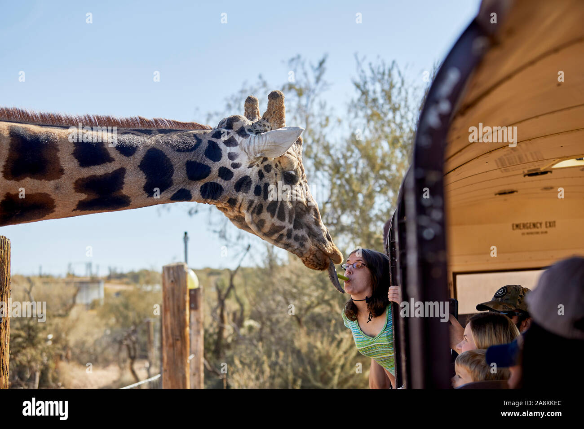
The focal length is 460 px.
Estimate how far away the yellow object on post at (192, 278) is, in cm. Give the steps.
Endpoints: (190, 268), (192, 289)
Real span ≈ 31.9 cm
Span in the image = √((192 - 190)² + (289 - 268)²) = 21 px
Depth = focal length × real span / span in the image = 460 × 31.9 / 21 = 698.8 cm
